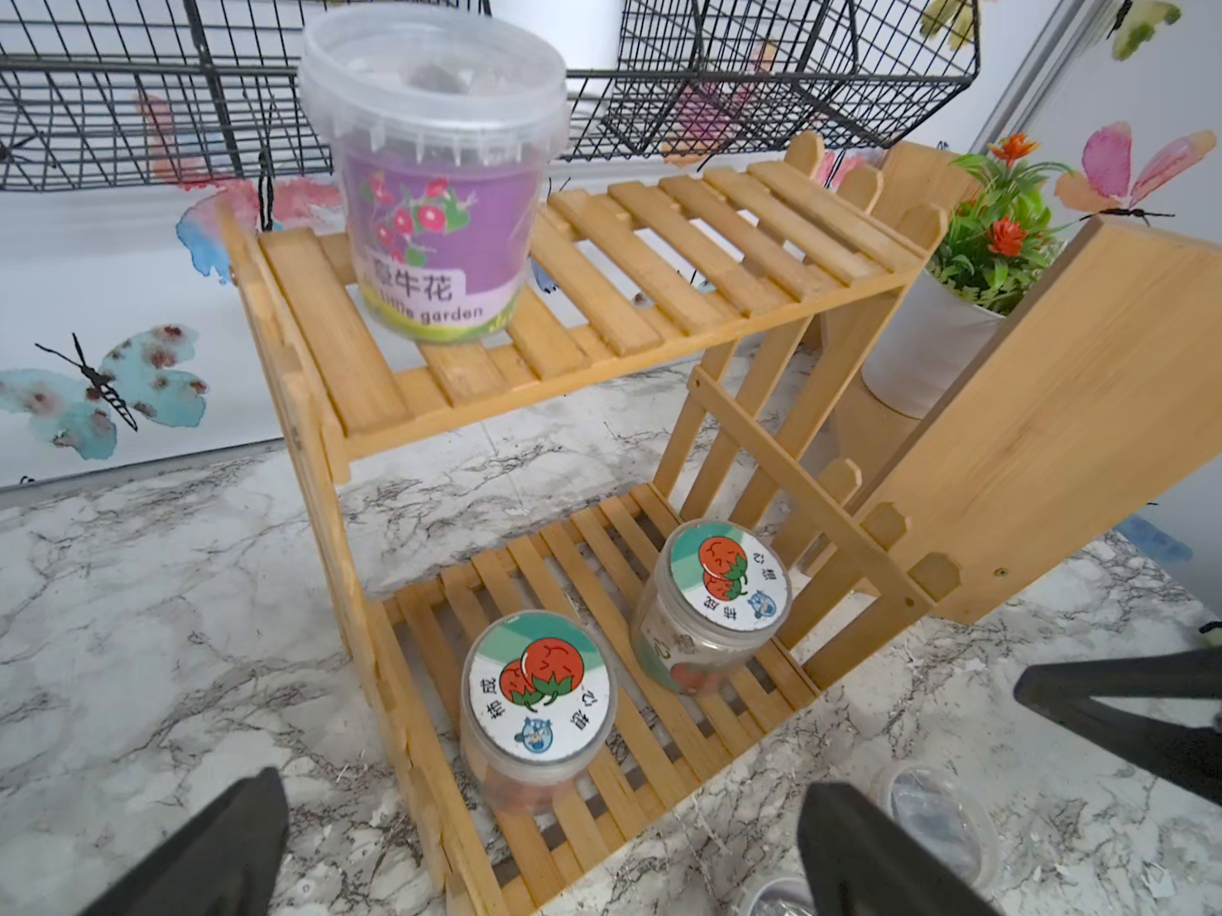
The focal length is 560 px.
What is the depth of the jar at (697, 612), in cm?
36.6
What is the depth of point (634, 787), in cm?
36.6
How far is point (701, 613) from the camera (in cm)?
33.1
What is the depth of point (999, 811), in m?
0.396
